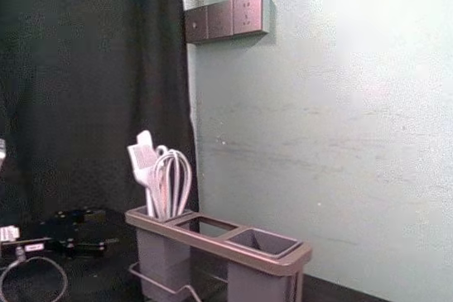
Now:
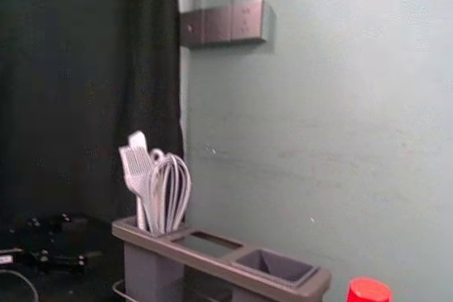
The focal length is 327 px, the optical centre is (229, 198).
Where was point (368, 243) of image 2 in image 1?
[372, 225]
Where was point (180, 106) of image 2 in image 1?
[189, 100]
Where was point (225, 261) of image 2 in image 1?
[220, 239]
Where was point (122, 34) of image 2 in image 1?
[131, 35]
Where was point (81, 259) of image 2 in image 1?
[102, 245]
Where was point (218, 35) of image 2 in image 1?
[221, 30]
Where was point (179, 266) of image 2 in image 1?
[185, 248]
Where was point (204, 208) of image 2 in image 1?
[217, 197]
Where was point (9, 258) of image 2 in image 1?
[41, 246]
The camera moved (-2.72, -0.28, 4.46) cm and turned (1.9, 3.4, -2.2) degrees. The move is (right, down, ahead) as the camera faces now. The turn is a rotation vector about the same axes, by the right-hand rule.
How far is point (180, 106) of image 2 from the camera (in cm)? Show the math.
Match in image 1: (189, 100)
Lens distortion: small
Corrected for the turn = (189, 100) rotated by (-1.9, -3.4, 2.2) degrees = (173, 109)
Shift in x = 173 - 180 = -7 px, too small to triangulate
Estimated depth ≈ 97.4 cm
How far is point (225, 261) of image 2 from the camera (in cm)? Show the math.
Match in image 1: (220, 239)
Lens distortion: small
Corrected for the turn = (220, 239) rotated by (-1.9, -3.4, 2.2) degrees = (199, 249)
Shift in x = 199 - 225 = -26 px
Pixels from centre = 199 - 229 = -30 px
Depth = (focal length × move right - pixels from centre × move ahead) / shift = (327 × (-2.72) - (-30) × 4.46) / (-26) = (-889.44 - (-133.8)) / (-26) = -755.64 / (-26) = 29.1 cm
